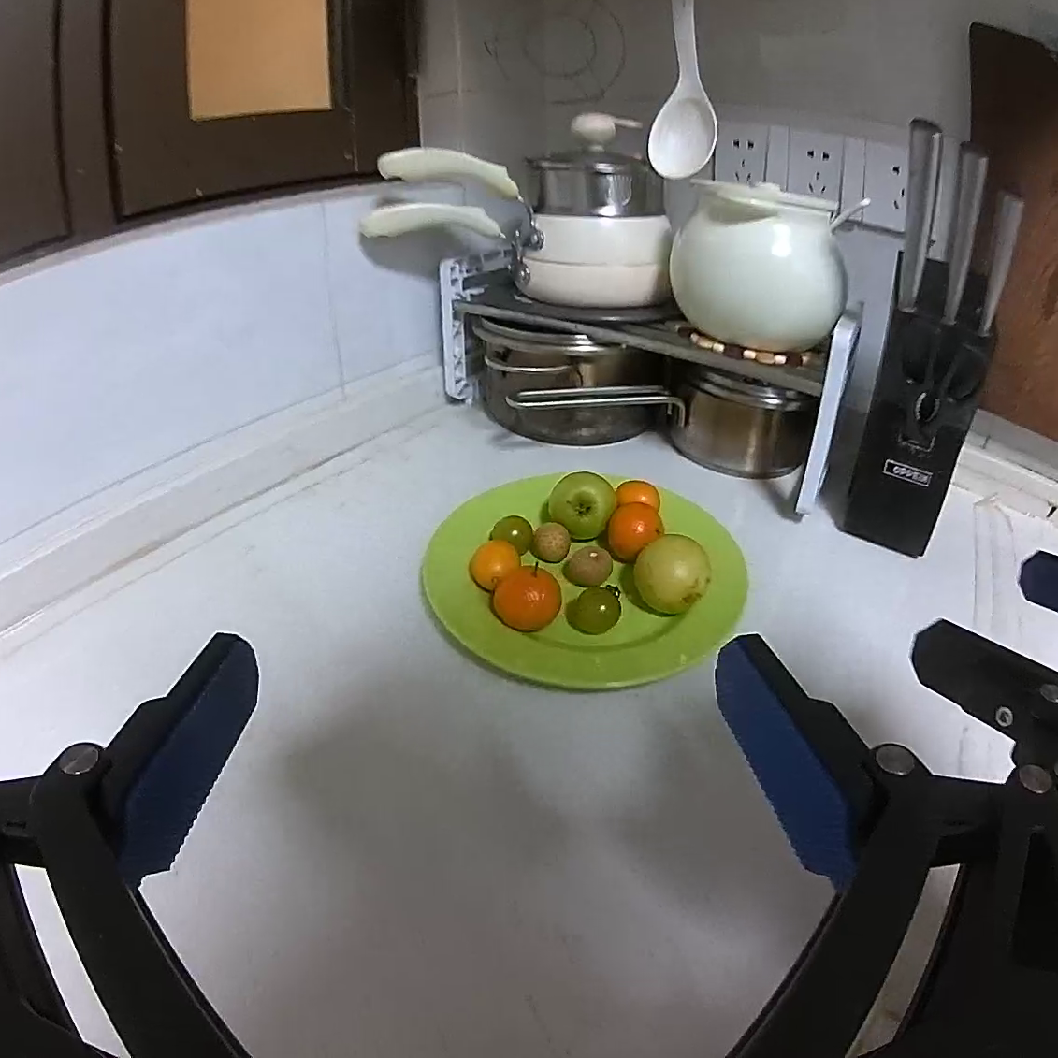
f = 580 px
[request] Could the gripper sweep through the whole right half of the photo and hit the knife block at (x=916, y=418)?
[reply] Yes
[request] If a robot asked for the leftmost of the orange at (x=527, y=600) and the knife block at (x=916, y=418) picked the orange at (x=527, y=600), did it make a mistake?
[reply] No
